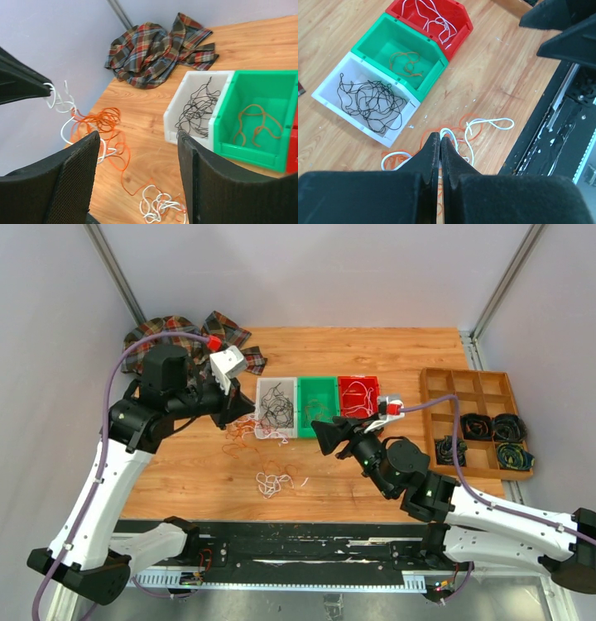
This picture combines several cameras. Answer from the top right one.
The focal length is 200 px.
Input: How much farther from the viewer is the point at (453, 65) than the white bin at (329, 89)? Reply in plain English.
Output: 114 mm, approximately.
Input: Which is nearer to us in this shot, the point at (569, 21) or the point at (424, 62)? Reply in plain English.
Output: The point at (569, 21) is closer to the camera.
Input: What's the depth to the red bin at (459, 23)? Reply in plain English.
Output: 514 mm from the camera.
